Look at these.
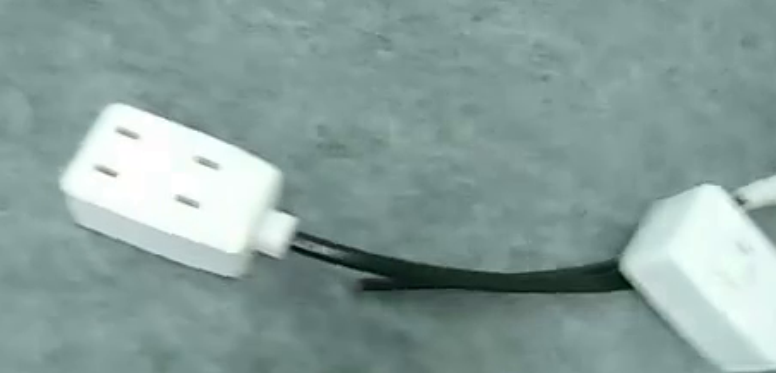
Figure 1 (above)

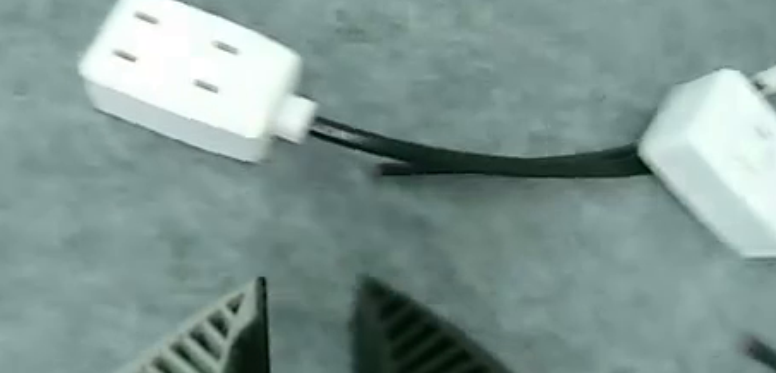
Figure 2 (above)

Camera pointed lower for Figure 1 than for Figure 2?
no
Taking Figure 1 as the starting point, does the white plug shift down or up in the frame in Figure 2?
up
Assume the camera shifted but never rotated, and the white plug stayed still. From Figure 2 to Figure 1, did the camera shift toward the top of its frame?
yes
